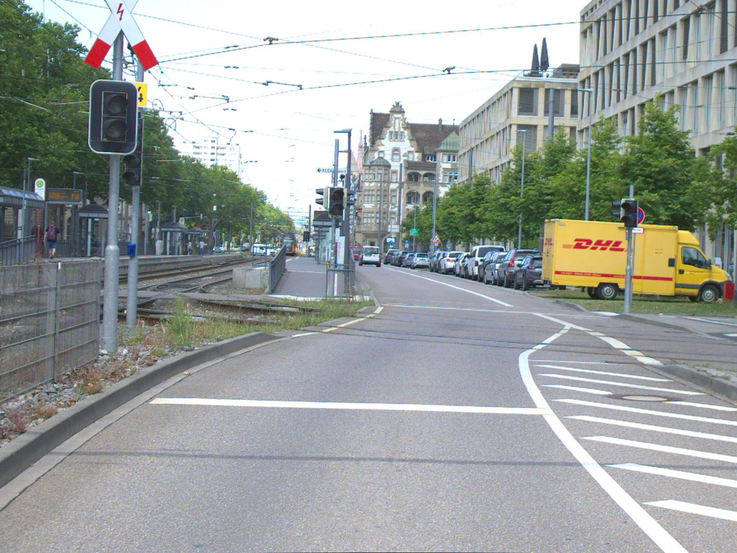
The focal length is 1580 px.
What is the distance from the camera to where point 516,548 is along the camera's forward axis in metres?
7.82

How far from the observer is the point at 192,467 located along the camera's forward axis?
10.4 meters

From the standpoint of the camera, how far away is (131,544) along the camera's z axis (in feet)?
25.7

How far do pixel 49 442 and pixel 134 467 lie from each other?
638mm

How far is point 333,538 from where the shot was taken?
803 centimetres

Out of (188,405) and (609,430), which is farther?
(188,405)

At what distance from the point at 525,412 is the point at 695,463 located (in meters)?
3.29

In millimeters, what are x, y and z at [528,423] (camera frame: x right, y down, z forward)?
(1351, 1234, 13304)

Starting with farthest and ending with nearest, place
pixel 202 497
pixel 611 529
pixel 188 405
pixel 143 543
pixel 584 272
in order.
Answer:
1. pixel 584 272
2. pixel 188 405
3. pixel 202 497
4. pixel 611 529
5. pixel 143 543

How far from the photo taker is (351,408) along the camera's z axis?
556 inches

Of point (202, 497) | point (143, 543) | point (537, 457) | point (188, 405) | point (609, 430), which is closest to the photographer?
point (143, 543)

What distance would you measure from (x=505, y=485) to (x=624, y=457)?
71.8 inches

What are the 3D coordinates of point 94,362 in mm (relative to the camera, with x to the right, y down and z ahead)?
(-2666, 829, 15381)

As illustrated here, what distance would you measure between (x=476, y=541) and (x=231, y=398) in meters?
6.88

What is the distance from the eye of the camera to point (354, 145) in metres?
43.1

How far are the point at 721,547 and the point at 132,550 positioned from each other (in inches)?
118

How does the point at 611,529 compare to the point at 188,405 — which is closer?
the point at 611,529

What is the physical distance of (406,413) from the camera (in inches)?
545

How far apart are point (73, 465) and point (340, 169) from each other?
36143mm

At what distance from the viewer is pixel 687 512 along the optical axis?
8997 millimetres

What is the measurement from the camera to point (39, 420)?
11.2 meters

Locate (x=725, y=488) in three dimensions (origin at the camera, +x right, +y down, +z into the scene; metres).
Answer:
(2.26, 1.33, 9.95)

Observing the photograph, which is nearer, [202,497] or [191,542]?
[191,542]
